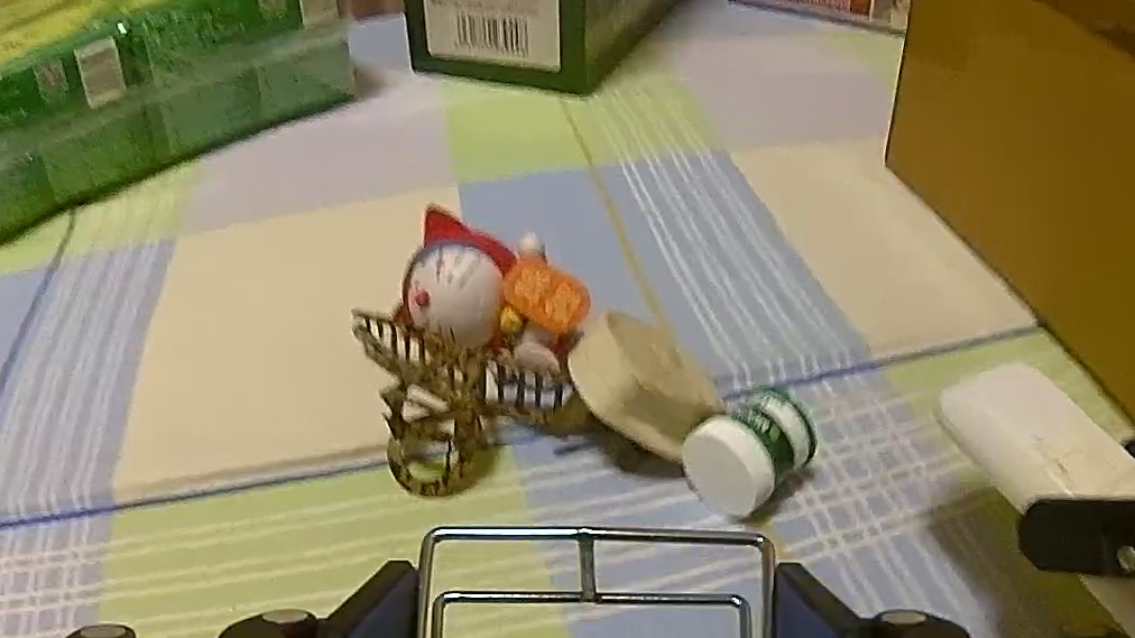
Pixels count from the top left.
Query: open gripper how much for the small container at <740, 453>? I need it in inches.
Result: About 1.1 inches.
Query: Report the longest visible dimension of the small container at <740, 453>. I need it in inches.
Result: Looks like 1.7 inches.
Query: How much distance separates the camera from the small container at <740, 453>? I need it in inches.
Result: Roughly 9.7 inches from the viewpoint.
